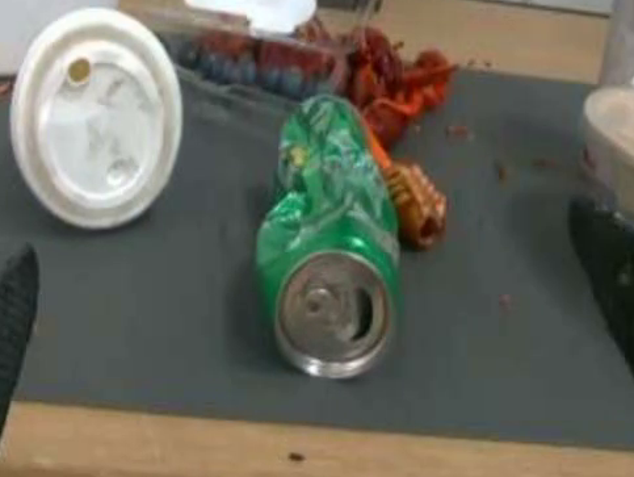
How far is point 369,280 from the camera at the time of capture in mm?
279

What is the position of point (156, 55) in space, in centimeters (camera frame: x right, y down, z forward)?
(-8.8, -7.5, 33.7)

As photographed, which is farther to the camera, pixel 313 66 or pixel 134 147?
pixel 313 66

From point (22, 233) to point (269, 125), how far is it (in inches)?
7.37

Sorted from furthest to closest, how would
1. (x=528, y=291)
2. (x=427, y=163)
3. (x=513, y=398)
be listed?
(x=427, y=163) > (x=528, y=291) > (x=513, y=398)

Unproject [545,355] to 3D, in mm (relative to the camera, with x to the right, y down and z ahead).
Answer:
(113, 43, 339)

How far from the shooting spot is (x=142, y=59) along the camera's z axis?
335 mm

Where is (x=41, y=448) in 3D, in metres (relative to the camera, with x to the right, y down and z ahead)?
(-0.109, 0.062, 0.246)

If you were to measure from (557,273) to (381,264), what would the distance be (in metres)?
0.164

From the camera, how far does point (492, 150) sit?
516 mm

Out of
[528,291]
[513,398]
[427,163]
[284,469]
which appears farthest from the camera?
[427,163]

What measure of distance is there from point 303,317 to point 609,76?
0.314 meters

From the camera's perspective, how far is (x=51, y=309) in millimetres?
301

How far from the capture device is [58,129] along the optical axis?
317 millimetres

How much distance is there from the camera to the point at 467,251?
402 millimetres

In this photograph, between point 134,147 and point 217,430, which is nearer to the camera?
point 217,430

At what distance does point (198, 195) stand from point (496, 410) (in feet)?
0.645

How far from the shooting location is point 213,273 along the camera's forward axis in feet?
1.126

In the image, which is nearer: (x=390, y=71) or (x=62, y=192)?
(x=62, y=192)

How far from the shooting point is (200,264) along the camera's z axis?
347mm

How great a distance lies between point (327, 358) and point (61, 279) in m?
0.140

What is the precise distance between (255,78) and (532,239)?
22.8 cm

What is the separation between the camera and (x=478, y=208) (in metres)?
0.444
